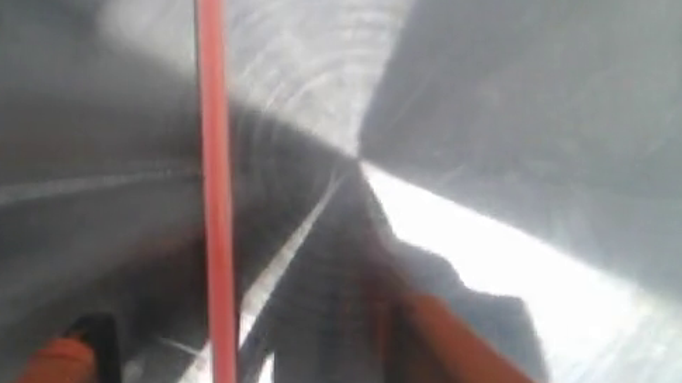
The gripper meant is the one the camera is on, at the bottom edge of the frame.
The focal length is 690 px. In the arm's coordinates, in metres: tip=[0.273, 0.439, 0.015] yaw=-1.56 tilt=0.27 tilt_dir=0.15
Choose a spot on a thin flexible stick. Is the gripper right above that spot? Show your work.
Thin flexible stick: at (213, 147)
Spot straight below the gripper: (259, 331)
Gap right in the picture ≈ -0.011 m
Gap up in the picture ≈ 0.037 m
Picture right, in the arm's axes = (cos(yaw), sin(yaw)) = (cos(-1.56), sin(-1.56)) = (0.011, -1.000)
Picture up, in the arm's axes = (-sin(yaw), cos(yaw)) = (1.000, 0.011)
Move = gap right × picture right + gap up × picture up = -0.011 × (0.011, -1.000) + 0.037 × (1.000, 0.011) = (0.037, 0.011) m
New position = tip + move = (0.273, 0.439) + (0.037, 0.011) = (0.310, 0.450) m
Distance to move = √(0.037² + 0.011²) = 0.039 m
Lined up (within 0.02 m)? 0.039 ≥ 0.02, so no
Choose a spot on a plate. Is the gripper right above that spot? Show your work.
Plate: at (477, 34)
Spot straight below the gripper: (259, 331)
Gap right in the picture ≈ 0.042 m
Gap up in the picture ≈ 0.061 m
Picture right, in the arm's axes = (cos(yaw), sin(yaw)) = (cos(-1.56), sin(-1.56)) = (0.011, -1.000)
Picture up, in the arm's axes = (-sin(yaw), cos(yaw)) = (1.000, 0.011)
Move = gap right × picture right + gap up × picture up = 0.042 × (0.011, -1.000) + 0.061 × (1.000, 0.011) = (0.061, -0.041) m
New position = tip + move = (0.273, 0.439) + (0.061, -0.041) = (0.334, 0.398) m
Distance to move = √(0.061² + (-0.041)²) = 0.073 m
Lined up (within 0.02 m)? 0.073 ≥ 0.02, so no
